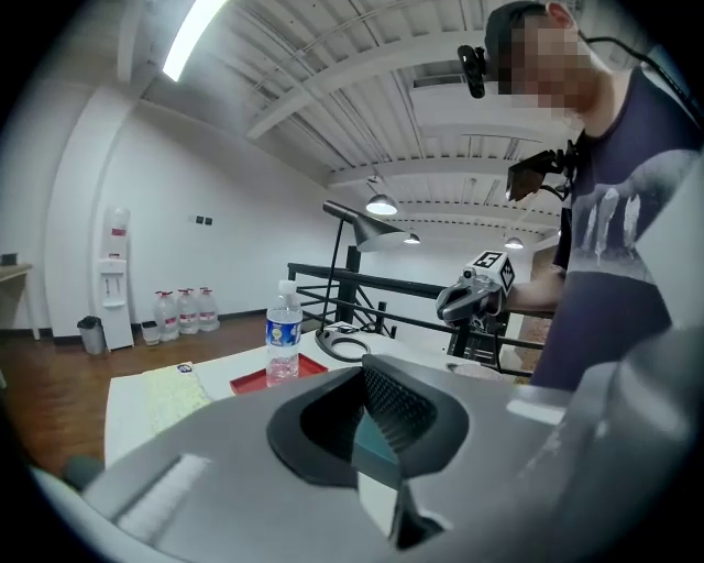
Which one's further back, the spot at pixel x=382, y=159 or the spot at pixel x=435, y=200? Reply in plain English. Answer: Of the two, the spot at pixel x=382, y=159 and the spot at pixel x=435, y=200, the farther is the spot at pixel x=435, y=200.
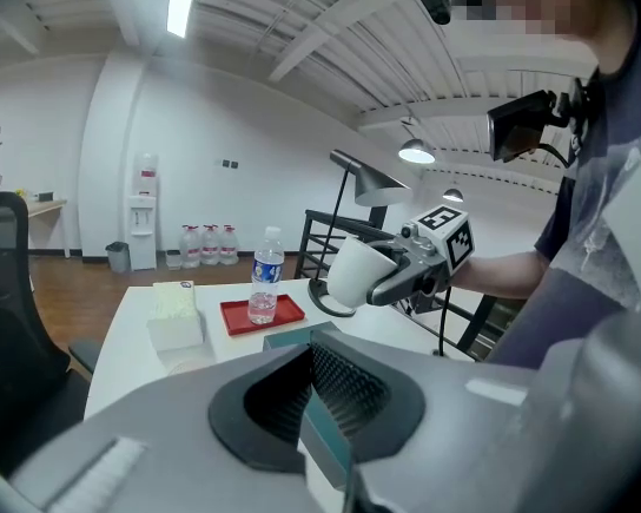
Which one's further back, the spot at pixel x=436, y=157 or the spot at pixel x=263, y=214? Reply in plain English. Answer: Of the two, the spot at pixel x=436, y=157 and the spot at pixel x=263, y=214, the farther is the spot at pixel x=436, y=157.
